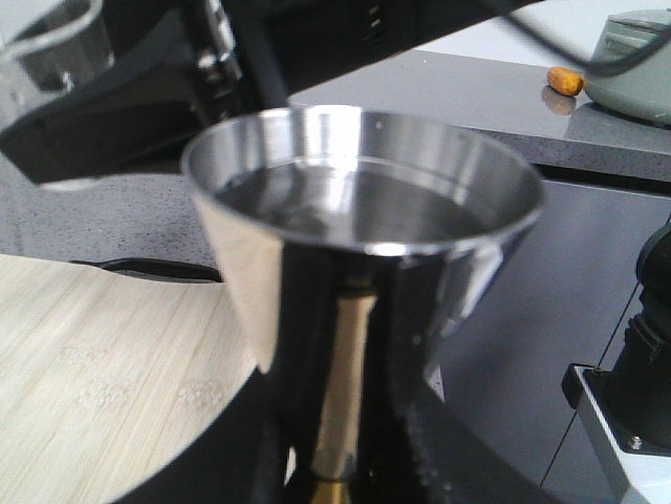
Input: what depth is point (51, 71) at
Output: 16.4 cm
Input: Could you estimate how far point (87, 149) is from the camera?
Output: 17.3 cm
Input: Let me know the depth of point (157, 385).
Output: 23.0 cm
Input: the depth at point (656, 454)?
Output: 37.2 cm
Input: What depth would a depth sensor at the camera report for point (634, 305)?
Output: 77.2 cm
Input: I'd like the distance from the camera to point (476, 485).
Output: 6.1 cm
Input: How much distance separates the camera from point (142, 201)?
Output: 41.8 cm
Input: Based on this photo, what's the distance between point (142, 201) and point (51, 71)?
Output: 26.4 cm
